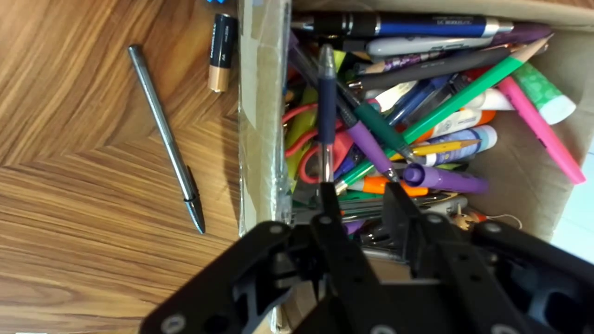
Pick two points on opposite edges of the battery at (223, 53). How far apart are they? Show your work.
Physical size: about 1.5 cm
Edges: (210, 52), (232, 54)
Size in the image = sqrt((232 - 210)^2 + (54 - 52)^2) = 22 px
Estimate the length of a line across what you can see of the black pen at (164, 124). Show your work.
Physical size: about 14.8 cm
Edges: (134, 44), (205, 232)
Size in the image = sqrt((205 - 134)^2 + (232 - 44)^2) = 201 px
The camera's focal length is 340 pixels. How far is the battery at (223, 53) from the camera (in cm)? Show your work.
Distance = focal length * physical size / size in the image = 340 * 1.5 / 22 = 23.2 cm
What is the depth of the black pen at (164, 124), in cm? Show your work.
Distance = focal length * physical size / size in the image = 340 * 14.8 / 201 = 25.0 cm
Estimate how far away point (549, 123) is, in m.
0.246
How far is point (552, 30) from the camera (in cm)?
24.3
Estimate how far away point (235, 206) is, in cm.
28.7
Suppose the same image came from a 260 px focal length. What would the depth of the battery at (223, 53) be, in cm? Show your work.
Distance = focal length * physical size / size in the image = 260 * 1.5 / 22 = 17.7 cm
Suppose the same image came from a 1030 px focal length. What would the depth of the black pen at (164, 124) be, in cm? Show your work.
Distance = focal length * physical size / size in the image = 1030 * 14.8 / 201 = 75.8 cm
